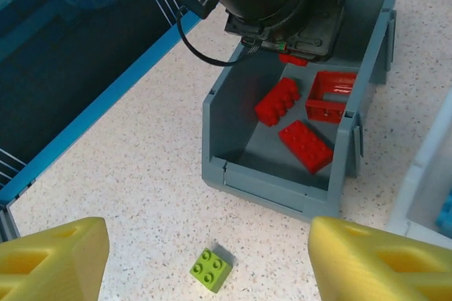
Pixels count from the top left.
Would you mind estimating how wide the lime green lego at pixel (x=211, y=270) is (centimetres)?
Close to 3.4 centimetres.
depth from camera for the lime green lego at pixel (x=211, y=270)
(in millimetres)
It's 321 millimetres away.
